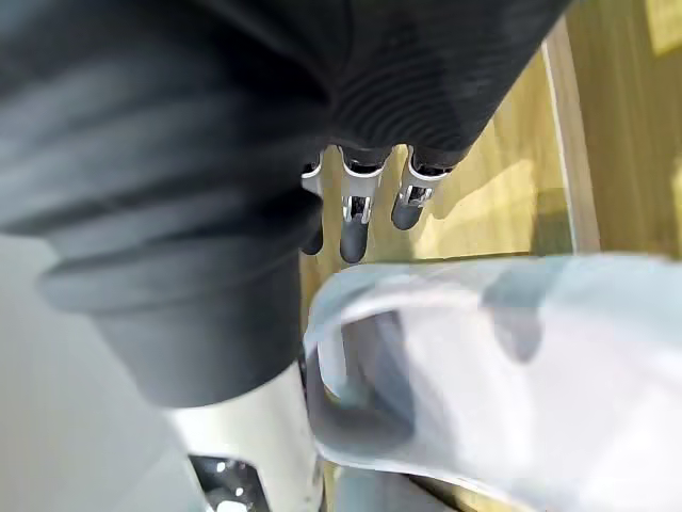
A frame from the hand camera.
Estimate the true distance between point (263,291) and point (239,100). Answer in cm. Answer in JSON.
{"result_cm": 2.9}
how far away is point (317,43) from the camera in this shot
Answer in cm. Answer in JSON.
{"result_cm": 4.8}
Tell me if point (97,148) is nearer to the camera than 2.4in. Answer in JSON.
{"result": true}
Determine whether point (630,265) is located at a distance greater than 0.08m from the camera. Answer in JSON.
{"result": true}
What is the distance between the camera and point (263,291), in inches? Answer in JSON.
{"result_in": 2.2}
